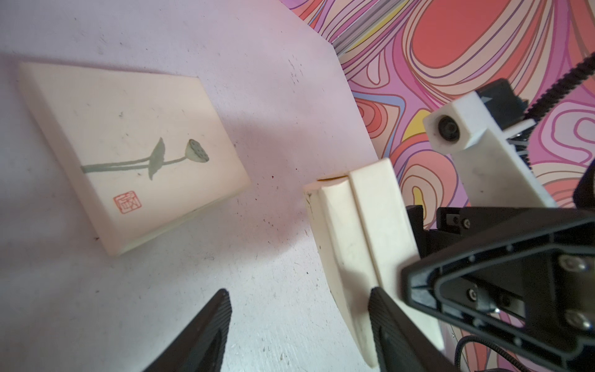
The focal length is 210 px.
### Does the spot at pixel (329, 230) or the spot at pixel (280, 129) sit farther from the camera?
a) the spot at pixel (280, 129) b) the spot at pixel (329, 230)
a)

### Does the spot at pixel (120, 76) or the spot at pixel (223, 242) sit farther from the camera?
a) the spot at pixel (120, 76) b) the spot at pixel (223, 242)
b)

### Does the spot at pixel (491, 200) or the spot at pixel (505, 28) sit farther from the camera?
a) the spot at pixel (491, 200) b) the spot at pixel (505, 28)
b)

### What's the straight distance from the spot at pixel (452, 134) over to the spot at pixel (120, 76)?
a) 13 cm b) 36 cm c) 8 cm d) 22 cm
d)

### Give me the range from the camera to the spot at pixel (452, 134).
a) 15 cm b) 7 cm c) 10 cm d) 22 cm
a)

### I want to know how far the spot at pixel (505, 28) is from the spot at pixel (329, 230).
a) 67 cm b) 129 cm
a)

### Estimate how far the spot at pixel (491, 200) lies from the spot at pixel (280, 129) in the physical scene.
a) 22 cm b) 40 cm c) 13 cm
a)

